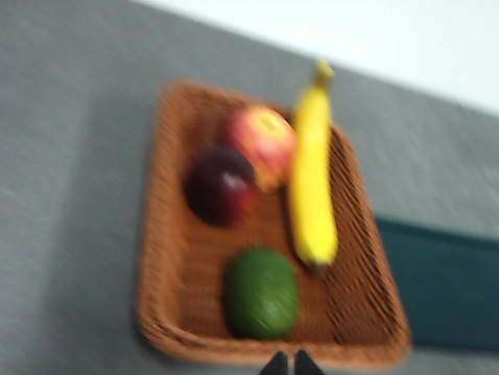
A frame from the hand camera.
Input: When swapping the dark red-purple fruit seen at (219,185) and the banana, which object travels toward the left of the frame: the banana or the dark red-purple fruit seen at (219,185)?
a) the banana
b) the dark red-purple fruit
Output: a
Input: After rotating this photo by 180 degrees, is the dark red-purple fruit seen at (219,185) to the left or right of the banana?
a) left
b) right
Output: b
